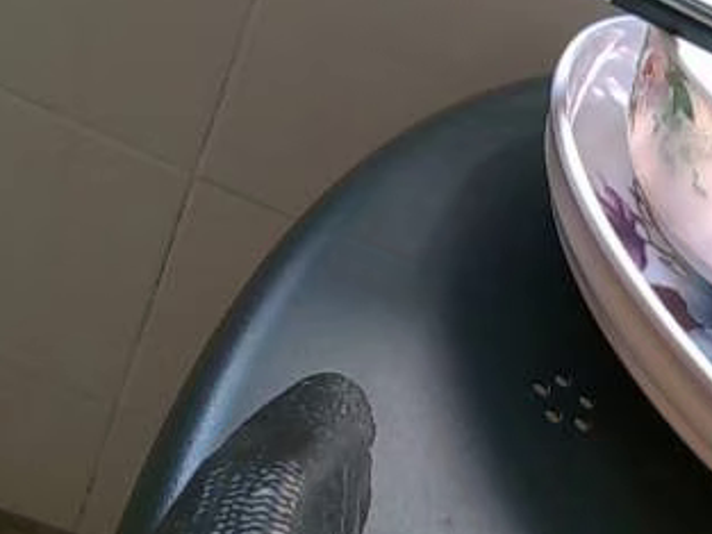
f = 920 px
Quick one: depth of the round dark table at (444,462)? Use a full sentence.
The camera is separated from the round dark table at (444,462) by 17.8 centimeters.
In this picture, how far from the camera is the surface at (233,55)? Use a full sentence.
The estimated depth of the surface at (233,55) from the camera is 50.8 centimeters.
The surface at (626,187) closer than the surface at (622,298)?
no
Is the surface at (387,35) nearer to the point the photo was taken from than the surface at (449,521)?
no
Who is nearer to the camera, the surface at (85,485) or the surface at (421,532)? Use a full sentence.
Measured from the camera, the closer of the surface at (85,485) and the surface at (421,532) is the surface at (421,532).
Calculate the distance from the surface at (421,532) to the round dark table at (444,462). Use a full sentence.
The distance from the surface at (421,532) to the round dark table at (444,462) is 1.8 centimeters.
